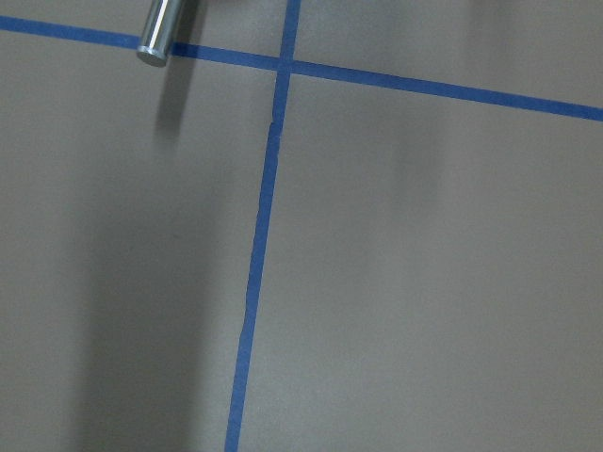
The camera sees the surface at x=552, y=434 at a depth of 33.7 centimeters.
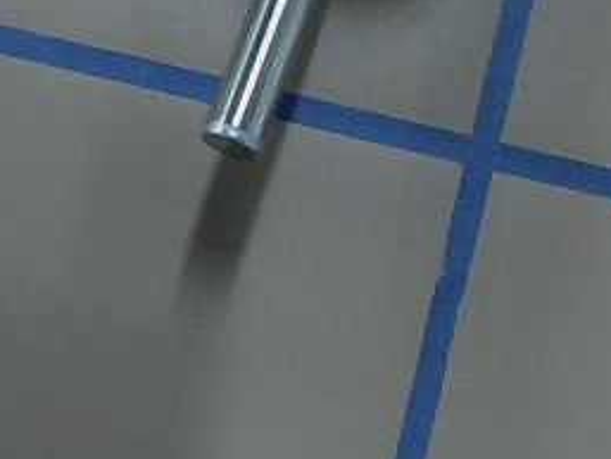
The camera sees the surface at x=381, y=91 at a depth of 38.0 centimeters.
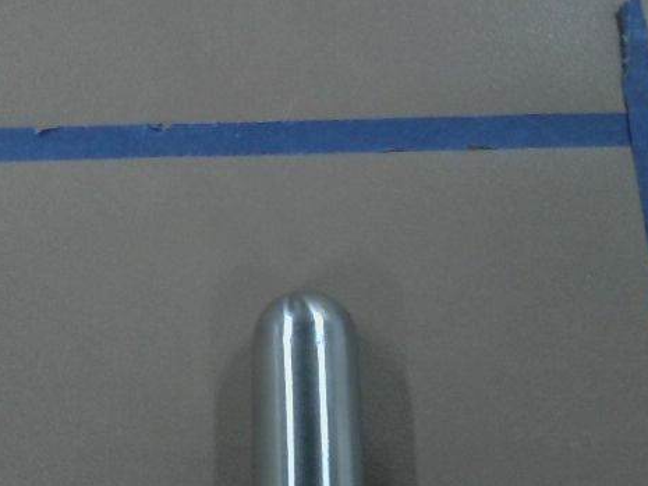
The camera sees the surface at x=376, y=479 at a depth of 16.1 centimeters.
